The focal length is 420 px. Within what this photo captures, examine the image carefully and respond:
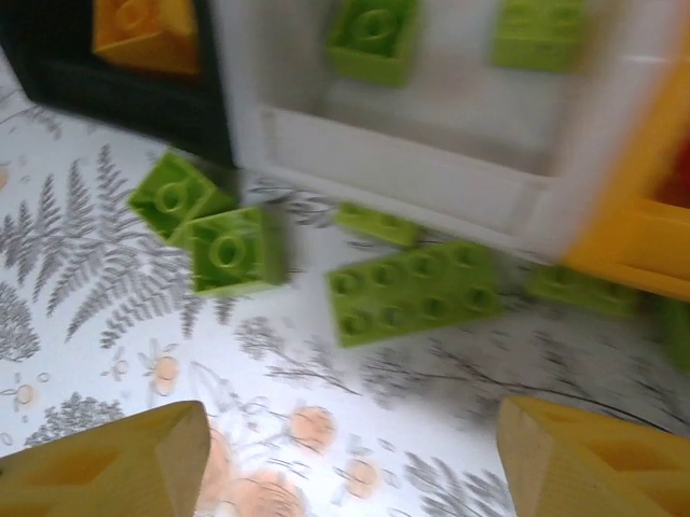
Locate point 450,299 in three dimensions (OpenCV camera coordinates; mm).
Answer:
(38, 16, 158)

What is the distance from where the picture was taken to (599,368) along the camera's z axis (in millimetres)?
152

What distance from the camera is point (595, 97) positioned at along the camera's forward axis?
0.337 feet

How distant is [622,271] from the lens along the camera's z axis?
12.4 cm

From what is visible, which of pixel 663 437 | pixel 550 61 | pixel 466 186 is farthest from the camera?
pixel 550 61

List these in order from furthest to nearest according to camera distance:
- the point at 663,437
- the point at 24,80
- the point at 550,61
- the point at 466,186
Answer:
1. the point at 24,80
2. the point at 550,61
3. the point at 466,186
4. the point at 663,437

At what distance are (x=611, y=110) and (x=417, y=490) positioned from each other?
0.142 meters

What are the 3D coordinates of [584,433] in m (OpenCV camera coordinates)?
(0.041, 0.030, 0.071)

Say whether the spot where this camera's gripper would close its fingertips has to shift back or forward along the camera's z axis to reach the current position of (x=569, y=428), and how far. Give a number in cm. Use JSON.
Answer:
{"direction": "back", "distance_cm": 2.0}

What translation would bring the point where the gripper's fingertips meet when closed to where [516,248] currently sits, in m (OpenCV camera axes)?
(0.053, -0.039, 0.042)

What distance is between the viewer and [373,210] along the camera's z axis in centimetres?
16.0

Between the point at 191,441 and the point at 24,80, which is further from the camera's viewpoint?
the point at 24,80

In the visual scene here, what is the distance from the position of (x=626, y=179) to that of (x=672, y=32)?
0.033m

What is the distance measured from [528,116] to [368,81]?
0.225 ft

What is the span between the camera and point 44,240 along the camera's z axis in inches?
8.70

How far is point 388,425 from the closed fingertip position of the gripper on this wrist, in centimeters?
8.0

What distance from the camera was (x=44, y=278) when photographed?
217 millimetres

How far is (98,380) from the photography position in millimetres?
199

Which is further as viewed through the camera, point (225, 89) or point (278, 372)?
point (278, 372)

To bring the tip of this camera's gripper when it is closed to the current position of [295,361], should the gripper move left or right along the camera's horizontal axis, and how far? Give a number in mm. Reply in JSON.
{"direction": "left", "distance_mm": 23}

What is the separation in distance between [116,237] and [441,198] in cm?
16.4

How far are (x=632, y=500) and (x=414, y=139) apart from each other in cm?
15.1

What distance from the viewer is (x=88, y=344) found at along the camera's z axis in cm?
20.4

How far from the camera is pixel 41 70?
0.596ft

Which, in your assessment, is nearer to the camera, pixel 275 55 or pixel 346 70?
pixel 275 55

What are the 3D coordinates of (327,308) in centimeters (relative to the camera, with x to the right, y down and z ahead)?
(-0.9, 2.1, 17.9)

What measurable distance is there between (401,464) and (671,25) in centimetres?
15.7
